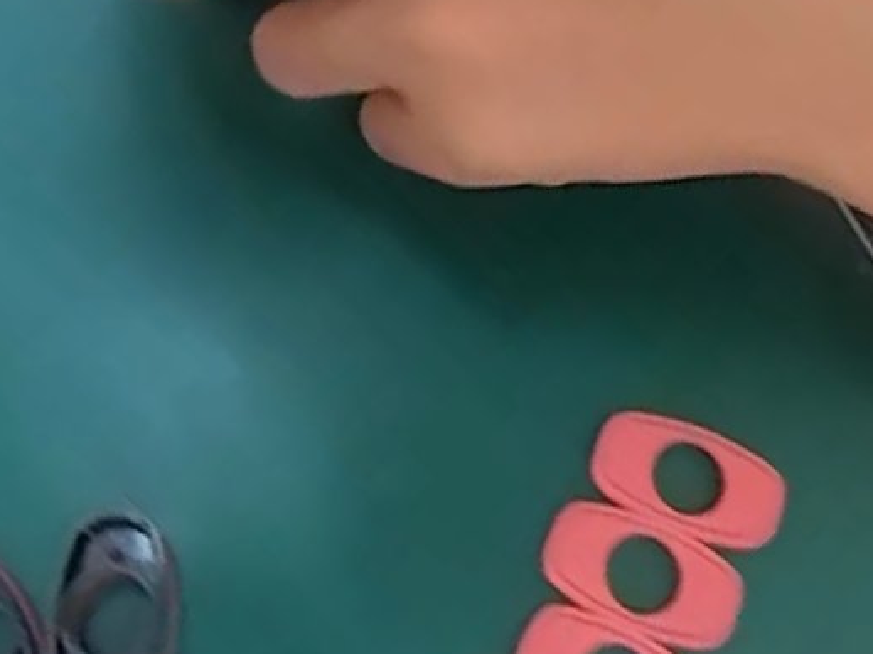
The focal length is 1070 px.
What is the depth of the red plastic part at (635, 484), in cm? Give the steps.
Endpoints: (595, 438), (782, 517)
Actual span ≈ 3.5 cm
Span in pixels = √((782 - 595)² + (517 - 438)²) = 203 px
Distance from the camera = focal length · actual span / span in pixels = 1070 · 3.5 / 203 = 18.4 cm
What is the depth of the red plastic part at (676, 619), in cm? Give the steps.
Endpoints: (547, 532), (737, 616)
Actual span ≈ 3.5 cm
Span in pixels = √((737 - 547)² + (616 - 532)²) = 208 px
Distance from the camera = focal length · actual span / span in pixels = 1070 · 3.5 / 208 = 18.0 cm
